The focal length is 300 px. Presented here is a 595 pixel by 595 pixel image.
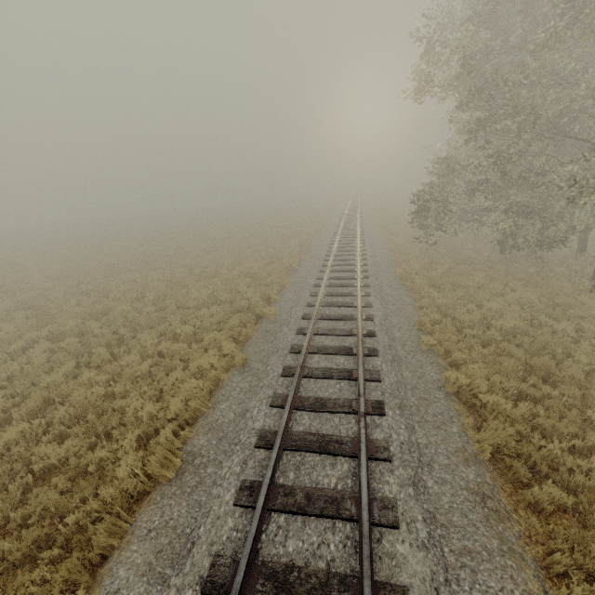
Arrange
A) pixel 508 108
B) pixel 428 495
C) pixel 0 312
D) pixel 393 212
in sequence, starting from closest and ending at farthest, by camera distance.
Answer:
pixel 428 495 < pixel 508 108 < pixel 0 312 < pixel 393 212

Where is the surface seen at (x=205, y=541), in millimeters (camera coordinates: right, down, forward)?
(-1309, 3490, 4254)

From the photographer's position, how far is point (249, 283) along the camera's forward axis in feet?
50.9

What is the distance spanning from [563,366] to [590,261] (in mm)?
9725

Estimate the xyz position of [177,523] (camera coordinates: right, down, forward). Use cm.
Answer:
(-187, 353, 463)

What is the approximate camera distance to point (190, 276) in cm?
1733

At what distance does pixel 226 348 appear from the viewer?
928cm

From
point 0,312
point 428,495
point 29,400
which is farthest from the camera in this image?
point 0,312

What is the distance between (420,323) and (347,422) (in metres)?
5.10

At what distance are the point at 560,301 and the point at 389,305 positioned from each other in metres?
6.14

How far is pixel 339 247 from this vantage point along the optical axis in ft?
66.2

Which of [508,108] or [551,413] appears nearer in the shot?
[551,413]

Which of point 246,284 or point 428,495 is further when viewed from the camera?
point 246,284

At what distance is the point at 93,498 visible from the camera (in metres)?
5.23

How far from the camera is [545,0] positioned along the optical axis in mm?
11766

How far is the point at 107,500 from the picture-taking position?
16.8 ft

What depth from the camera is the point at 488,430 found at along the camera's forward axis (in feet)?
19.3

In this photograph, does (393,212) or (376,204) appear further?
(376,204)

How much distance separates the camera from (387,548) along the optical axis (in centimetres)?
401

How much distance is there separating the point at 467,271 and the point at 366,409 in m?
11.7

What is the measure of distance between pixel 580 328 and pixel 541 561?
8.10 meters

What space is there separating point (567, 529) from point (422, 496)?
234 centimetres

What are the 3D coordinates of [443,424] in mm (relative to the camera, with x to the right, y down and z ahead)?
(2992, 2593, 6078)
